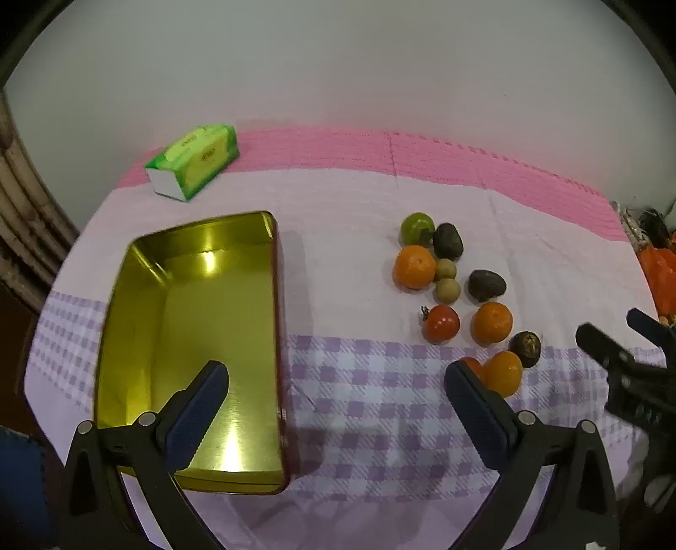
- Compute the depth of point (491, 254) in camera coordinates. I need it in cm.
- 27.2cm.
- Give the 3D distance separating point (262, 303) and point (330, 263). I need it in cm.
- 8.0cm.
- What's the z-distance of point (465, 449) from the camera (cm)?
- 16.8cm.
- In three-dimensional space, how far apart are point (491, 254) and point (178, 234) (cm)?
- 35.5cm.
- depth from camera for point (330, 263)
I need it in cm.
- 26.3cm.
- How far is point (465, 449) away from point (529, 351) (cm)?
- 10.8cm.
